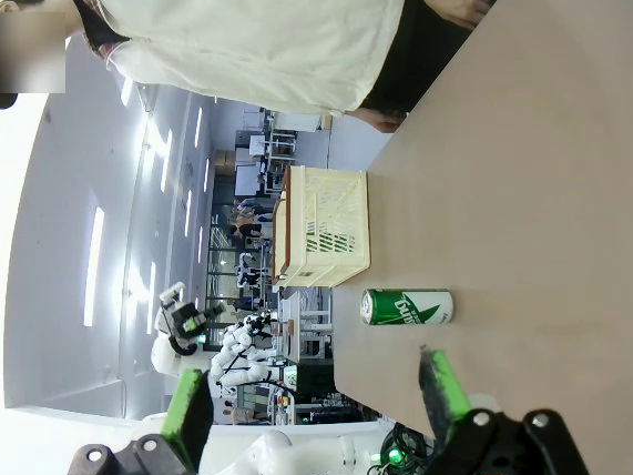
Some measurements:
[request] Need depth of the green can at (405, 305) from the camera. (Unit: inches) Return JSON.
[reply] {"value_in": 21.7}
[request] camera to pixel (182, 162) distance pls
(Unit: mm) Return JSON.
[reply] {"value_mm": 4704}
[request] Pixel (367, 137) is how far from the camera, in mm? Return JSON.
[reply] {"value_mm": 3026}
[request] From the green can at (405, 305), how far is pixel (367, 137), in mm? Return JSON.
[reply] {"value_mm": 2642}
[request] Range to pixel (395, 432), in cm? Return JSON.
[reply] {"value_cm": 94.9}
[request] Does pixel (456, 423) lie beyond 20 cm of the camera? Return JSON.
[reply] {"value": false}
